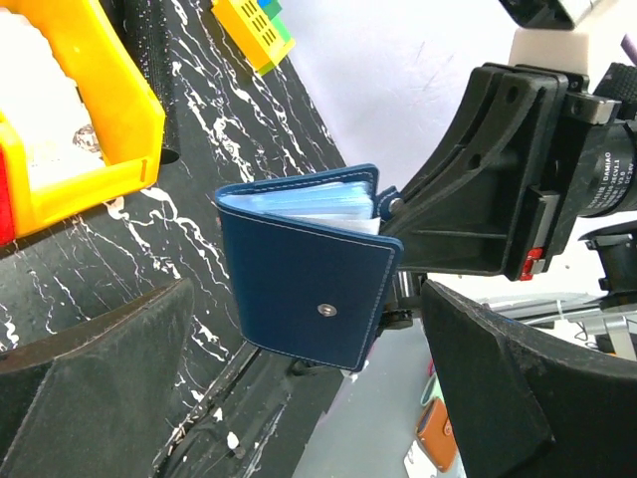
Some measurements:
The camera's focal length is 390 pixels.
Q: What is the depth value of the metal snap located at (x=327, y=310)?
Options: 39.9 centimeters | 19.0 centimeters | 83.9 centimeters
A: 19.0 centimeters
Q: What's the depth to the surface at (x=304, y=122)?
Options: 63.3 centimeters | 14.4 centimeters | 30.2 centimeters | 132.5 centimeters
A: 63.3 centimeters
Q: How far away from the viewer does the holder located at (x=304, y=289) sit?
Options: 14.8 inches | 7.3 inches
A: 7.3 inches
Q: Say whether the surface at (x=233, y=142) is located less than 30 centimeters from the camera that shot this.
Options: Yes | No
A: No
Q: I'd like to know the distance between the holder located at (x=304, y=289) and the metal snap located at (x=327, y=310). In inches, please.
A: 0.7 inches
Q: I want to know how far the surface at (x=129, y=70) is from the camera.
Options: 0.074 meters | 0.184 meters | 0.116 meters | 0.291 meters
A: 0.291 meters
